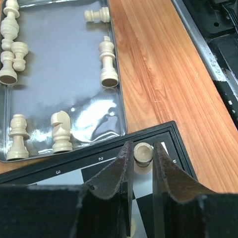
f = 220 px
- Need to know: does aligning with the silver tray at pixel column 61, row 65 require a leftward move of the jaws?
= Yes
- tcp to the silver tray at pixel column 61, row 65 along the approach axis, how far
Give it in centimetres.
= 10.8
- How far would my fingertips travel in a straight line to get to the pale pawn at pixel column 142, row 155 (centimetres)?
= 0.7
